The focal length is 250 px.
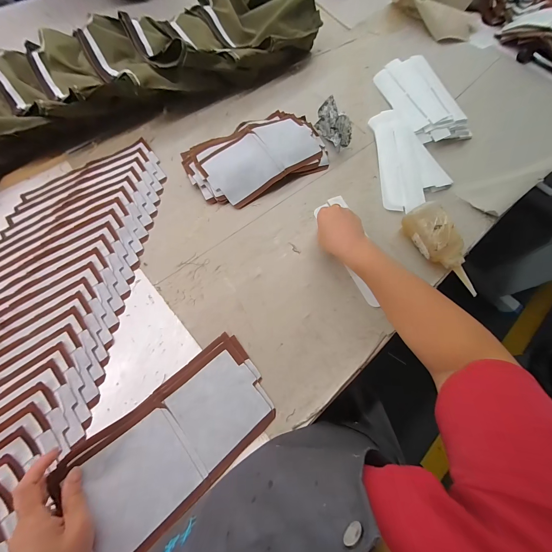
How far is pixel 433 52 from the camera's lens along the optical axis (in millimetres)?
705

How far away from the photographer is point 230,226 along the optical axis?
0.459 meters

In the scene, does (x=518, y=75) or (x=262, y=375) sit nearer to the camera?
(x=262, y=375)

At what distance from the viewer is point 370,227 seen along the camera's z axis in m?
0.464

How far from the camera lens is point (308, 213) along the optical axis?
476 mm

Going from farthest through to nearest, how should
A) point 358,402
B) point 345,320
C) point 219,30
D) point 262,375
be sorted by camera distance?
point 219,30
point 358,402
point 345,320
point 262,375

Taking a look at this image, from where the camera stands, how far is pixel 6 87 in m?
0.512

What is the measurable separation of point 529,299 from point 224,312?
1607 mm

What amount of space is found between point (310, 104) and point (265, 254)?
1.369 feet

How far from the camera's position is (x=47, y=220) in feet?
1.452

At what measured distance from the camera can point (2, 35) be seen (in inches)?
25.96

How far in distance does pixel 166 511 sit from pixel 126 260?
35.4cm

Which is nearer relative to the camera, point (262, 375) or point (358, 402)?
point (262, 375)

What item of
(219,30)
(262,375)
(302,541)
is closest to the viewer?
(302,541)

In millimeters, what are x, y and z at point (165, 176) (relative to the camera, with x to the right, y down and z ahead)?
(-222, -199, 499)

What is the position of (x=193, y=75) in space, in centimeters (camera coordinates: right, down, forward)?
(-17.7, -42.6, 52.9)

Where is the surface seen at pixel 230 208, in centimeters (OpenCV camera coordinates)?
(-8.6, -12.9, 47.4)

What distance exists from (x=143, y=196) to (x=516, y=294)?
161.3 cm

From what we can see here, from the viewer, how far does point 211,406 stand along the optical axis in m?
0.340

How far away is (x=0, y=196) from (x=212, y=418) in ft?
1.853

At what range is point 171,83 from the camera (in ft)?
1.674

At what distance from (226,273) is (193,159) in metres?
0.255

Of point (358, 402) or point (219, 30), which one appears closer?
point (358, 402)
